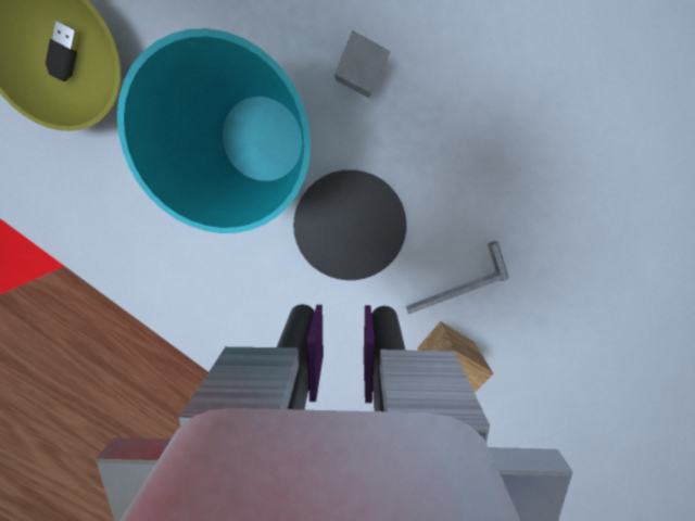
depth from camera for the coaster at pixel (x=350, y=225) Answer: 26.5 cm
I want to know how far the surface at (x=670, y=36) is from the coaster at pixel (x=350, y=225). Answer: 24.9 cm
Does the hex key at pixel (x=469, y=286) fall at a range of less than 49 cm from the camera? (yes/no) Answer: yes
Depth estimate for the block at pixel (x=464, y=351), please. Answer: 26.7 cm
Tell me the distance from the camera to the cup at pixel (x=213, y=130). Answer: 23.1 cm
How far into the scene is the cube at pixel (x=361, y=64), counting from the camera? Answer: 20.9 cm
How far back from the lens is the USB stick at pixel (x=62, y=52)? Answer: 22.0 cm
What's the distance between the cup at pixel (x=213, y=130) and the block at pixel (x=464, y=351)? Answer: 24.8 cm
